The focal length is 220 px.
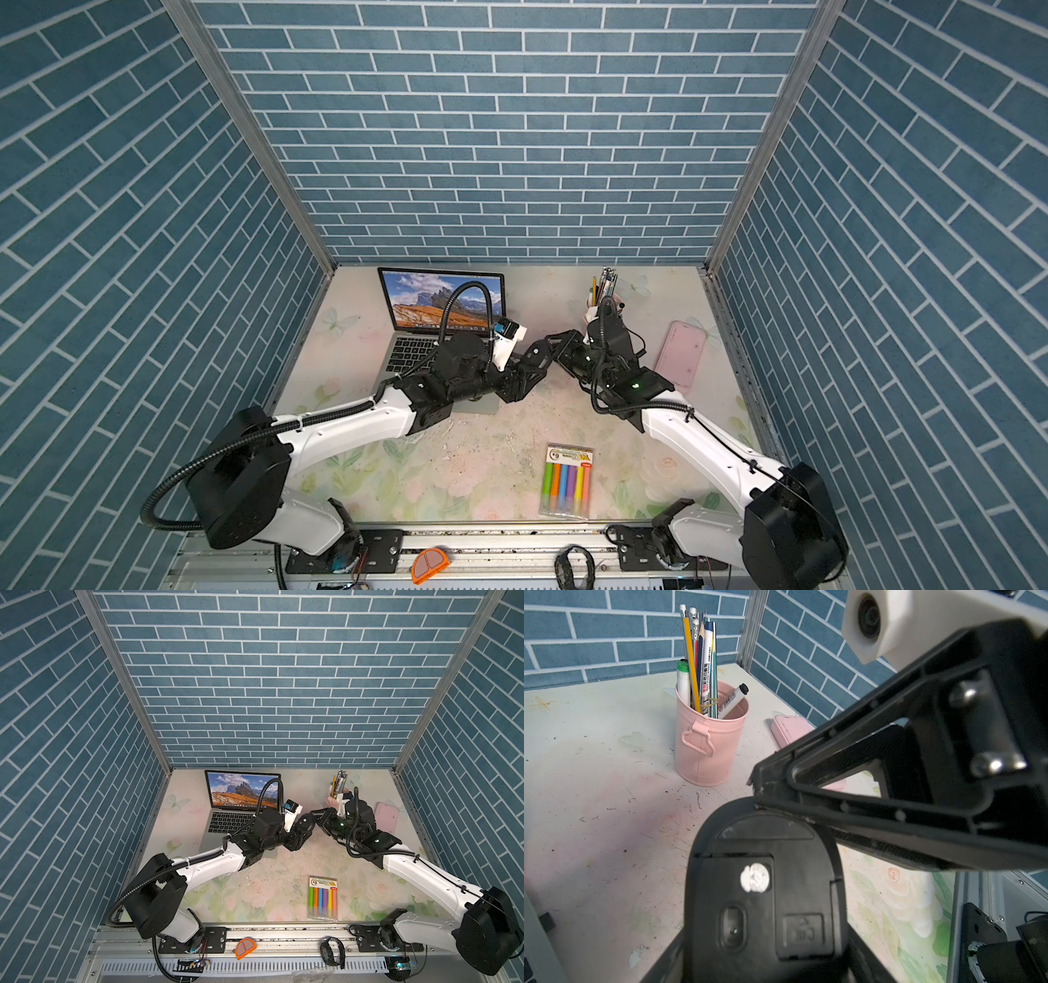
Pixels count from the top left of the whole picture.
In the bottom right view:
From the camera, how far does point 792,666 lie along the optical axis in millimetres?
618

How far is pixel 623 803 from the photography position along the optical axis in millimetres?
263

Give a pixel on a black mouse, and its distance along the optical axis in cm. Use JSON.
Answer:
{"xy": [765, 861], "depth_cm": 6.6}

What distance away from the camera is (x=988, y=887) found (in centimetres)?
45.3

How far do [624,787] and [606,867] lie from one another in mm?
103

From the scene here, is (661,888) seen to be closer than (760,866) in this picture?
No

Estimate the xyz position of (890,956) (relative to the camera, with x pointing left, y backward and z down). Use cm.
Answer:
(-13.8, -29.2, 21.0)

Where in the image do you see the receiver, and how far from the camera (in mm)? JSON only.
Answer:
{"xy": [546, 920], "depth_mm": 171}

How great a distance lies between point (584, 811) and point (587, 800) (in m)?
0.016

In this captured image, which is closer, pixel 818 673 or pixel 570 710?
pixel 570 710

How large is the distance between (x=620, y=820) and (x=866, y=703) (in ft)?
0.953

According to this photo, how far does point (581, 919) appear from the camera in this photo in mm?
182

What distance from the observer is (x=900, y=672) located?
78 millimetres

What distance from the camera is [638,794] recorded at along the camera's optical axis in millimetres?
277

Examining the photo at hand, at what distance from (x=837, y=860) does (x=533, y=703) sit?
0.465m

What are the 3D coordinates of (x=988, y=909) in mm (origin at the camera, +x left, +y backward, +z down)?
(-358, -415, 205)

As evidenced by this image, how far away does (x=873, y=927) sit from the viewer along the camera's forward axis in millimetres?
308

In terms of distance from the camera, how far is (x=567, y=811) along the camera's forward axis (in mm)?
230

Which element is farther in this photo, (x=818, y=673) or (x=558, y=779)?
(x=818, y=673)
